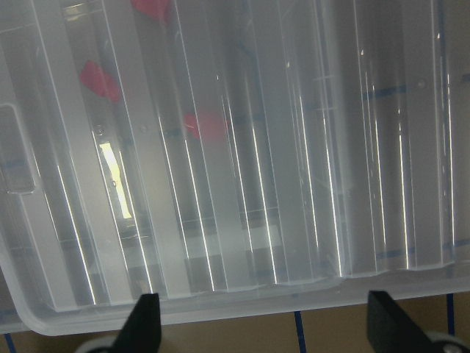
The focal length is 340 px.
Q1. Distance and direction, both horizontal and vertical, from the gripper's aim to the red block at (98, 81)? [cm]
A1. About 13.8 centimeters to the left and 13.1 centimeters up.

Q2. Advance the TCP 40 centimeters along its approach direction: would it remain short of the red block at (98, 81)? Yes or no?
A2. no

